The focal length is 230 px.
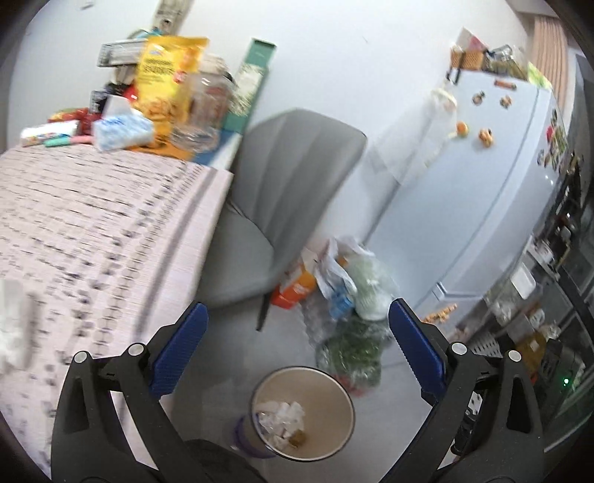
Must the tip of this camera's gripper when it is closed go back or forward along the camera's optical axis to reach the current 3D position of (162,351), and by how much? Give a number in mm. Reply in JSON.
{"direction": "back", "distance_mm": 65}

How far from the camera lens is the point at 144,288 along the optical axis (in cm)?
16.6

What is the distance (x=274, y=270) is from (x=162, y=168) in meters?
0.425

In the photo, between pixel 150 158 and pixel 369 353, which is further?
pixel 369 353

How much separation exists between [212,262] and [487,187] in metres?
0.902

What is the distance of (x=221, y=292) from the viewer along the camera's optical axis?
554 millimetres

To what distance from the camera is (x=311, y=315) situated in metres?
1.059

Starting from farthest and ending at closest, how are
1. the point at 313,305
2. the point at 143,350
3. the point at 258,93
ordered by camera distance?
1. the point at 313,305
2. the point at 258,93
3. the point at 143,350

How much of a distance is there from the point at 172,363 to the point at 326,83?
931 mm

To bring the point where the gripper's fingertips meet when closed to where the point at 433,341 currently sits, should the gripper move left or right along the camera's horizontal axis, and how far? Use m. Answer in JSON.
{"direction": "right", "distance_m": 0.053}

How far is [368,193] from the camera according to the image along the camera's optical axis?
3.384ft

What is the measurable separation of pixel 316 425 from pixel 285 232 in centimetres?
59.9

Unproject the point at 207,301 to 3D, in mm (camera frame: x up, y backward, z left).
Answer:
(-158, -526, 223)

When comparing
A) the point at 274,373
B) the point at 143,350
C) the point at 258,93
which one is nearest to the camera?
the point at 143,350

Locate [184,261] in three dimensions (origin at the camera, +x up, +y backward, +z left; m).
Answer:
(-0.024, -0.214, 0.115)

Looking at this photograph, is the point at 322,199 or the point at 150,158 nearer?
the point at 150,158

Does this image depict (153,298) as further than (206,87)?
No

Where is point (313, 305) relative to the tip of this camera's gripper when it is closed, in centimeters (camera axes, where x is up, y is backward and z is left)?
(-28.7, -93.0, -7.9)

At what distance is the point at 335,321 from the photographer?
91.4cm

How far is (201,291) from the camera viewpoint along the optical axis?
1.745ft

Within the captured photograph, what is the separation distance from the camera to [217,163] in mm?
442

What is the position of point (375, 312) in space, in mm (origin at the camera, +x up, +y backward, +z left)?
(-280, -789, -297)

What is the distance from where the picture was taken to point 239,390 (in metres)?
0.719

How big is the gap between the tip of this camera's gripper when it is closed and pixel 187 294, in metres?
0.117

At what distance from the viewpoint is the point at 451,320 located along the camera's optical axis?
33.56 inches

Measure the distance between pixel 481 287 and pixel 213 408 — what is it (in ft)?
3.888

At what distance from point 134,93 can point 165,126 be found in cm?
15.8
